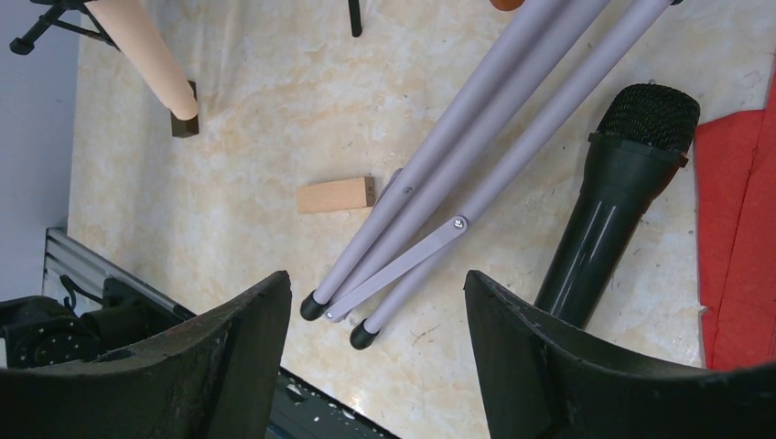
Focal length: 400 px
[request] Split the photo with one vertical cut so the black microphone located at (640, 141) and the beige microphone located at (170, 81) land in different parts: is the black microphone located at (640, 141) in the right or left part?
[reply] right
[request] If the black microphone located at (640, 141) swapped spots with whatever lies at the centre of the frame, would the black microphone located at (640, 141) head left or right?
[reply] left
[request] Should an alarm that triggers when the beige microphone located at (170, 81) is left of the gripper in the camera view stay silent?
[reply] no
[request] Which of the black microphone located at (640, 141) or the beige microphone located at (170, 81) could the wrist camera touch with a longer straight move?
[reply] the beige microphone
